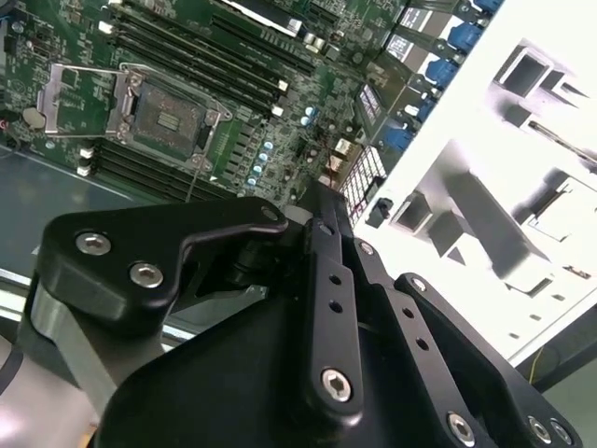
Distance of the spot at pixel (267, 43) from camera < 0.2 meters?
no
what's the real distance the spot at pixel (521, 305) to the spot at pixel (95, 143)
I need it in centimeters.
52.7 centimeters
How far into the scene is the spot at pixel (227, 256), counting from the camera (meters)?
0.103 meters
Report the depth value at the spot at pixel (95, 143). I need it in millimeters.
346 millimeters
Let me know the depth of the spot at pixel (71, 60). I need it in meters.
0.314 meters
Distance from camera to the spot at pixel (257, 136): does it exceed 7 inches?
yes
